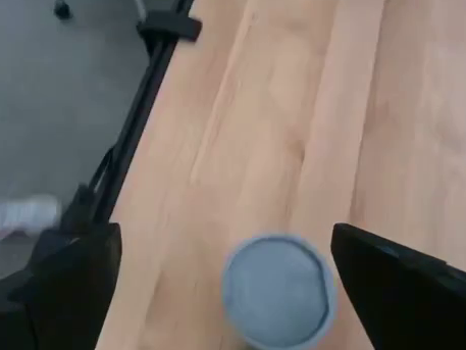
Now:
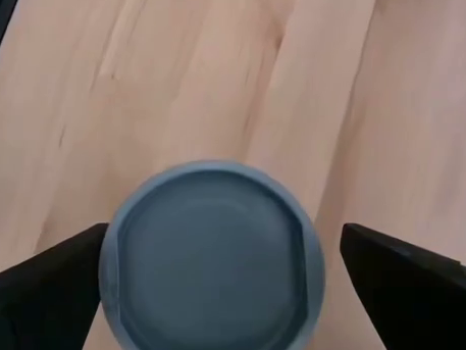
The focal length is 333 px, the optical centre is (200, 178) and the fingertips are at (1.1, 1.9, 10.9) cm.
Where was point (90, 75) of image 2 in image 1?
[184, 181]
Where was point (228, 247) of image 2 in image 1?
[285, 277]
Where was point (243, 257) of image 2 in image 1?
[293, 283]
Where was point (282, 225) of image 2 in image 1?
[313, 263]
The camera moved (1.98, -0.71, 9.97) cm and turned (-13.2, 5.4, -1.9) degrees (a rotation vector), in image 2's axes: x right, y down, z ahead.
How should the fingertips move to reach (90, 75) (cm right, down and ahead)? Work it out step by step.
Same point in image 1: (184, 181)
Lens distortion: small
Without the rotation = (184, 181) rotated by (13.2, -5.4, 1.9) degrees = (153, 102)
Disparity in x = 153 − 90 = 63 px
Pixels from centre = 153 − 200 = -47 px
Depth = (focal length × move right − pixels from centre × move ahead) ÷ disparity = (333 × 1.98 − (-47) × 9.97) ÷ 63 = (659.34 − (-468.59)) ÷ 63 = 1127.93 ÷ 63 = 17.9 cm
Right of the camera = (x − centre x) × depth ÷ focal length = (90 − 200) × 17.9 ÷ 333 = -5.9 cm
Down from the camera = (y − centre y) × depth ÷ focal length = (75 − 178) × 17.9 ÷ 333 = -5.5 cm
Offset = (right, down, depth) − fingertips = (-5.9, -5.5, 17.9) − (1.1, 1.9, 10.9) = (-7.0, -7.4, 7.0) cm
If I closed now, would that point be between the fingertips? no
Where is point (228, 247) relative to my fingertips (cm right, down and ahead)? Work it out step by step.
Same point in image 1: (285, 277)
Lens distortion: small
Without the rotation = (285, 277) rotated by (13.2, -5.4, 1.9) degrees = (248, 199)
Disparity in y = 199 − 247 = -48 px
Pixels from centre = 199 − 178 = 21 px
Depth = (focal length × move down − pixels from centre × move ahead) ÷ disparity = (333 × (-0.71) − 21 × 9.97) ÷ (-48) = (-236.43 − 209.37) ÷ (-48) = -445.8 ÷ (-48) = 9.3 cm
Right of the camera = (x − centre x) × depth ÷ focal length = (228 − 200) × 9.3 ÷ 333 = 0.8 cm
Down from the camera = (y − centre y) × depth ÷ focal length = (247 − 178) × 9.3 ÷ 333 = 1.9 cm
Offset = (right, down, depth) − fingertips = (0.8, 1.9, 9.3) − (1.1, 1.9, 10.9) = (-0.3, 0.0, -1.6) cm
If I closed now, would that point be between the fingertips? yes
